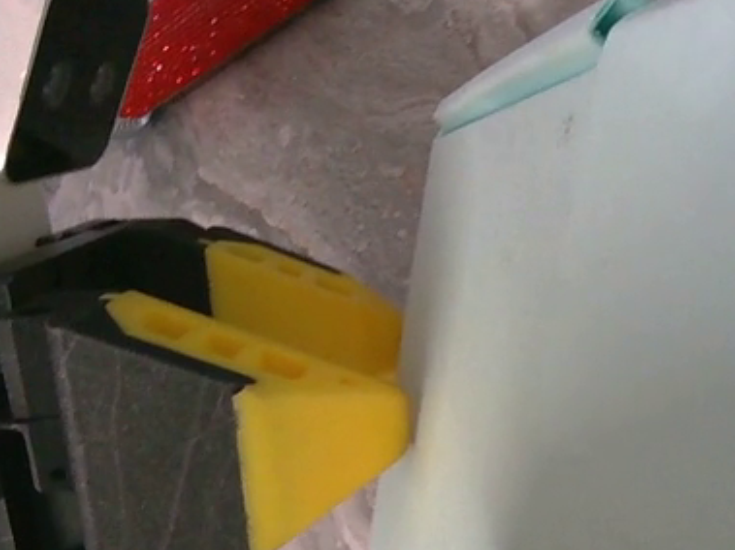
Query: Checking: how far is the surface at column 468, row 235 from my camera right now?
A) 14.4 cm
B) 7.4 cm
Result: A
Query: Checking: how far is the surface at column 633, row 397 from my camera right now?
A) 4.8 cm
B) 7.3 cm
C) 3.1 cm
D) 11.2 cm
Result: B
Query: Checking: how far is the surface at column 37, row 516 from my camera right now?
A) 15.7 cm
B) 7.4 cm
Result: A
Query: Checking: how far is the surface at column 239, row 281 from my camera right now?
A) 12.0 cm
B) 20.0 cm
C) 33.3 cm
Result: B
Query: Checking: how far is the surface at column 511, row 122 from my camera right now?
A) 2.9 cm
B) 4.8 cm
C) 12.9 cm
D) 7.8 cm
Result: C
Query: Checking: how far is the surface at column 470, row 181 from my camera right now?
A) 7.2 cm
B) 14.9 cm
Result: B
